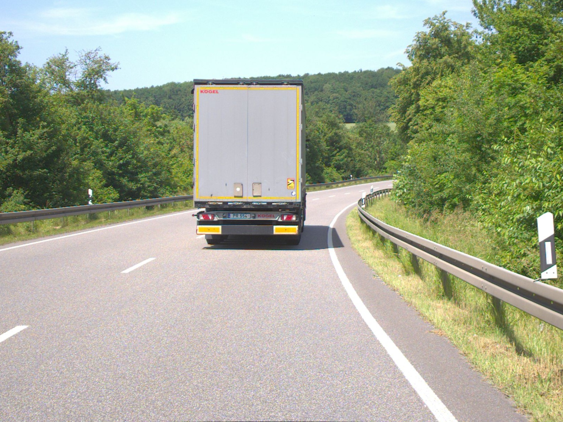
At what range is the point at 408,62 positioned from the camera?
72.5m

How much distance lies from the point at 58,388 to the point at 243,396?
1415 millimetres

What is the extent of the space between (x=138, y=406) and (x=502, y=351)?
4183 mm

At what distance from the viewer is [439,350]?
1130 centimetres

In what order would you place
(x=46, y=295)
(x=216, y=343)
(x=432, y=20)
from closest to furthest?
1. (x=216, y=343)
2. (x=46, y=295)
3. (x=432, y=20)

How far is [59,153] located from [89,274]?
29.1m

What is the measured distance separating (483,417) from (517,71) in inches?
1162

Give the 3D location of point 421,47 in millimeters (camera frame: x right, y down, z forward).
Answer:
(8306, -9652, 71837)

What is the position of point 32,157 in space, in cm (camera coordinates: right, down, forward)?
(-951, -203, 4581)

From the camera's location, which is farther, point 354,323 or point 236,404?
point 354,323

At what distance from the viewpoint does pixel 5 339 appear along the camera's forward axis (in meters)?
11.8

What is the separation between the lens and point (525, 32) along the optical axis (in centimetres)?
3920

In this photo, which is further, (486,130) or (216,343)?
(486,130)

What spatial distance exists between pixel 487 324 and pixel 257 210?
1846 cm

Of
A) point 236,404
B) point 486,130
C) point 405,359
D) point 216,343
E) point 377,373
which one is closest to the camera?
point 236,404

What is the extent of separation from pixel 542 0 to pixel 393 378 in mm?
33076

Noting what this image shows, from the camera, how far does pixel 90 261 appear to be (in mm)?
23267

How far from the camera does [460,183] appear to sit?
37687 millimetres

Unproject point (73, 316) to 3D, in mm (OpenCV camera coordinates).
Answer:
(-2428, 1220, 14011)

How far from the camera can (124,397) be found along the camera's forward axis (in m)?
8.71

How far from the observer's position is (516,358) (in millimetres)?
10714

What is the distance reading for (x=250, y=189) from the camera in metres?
27.2

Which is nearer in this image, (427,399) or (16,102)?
(427,399)
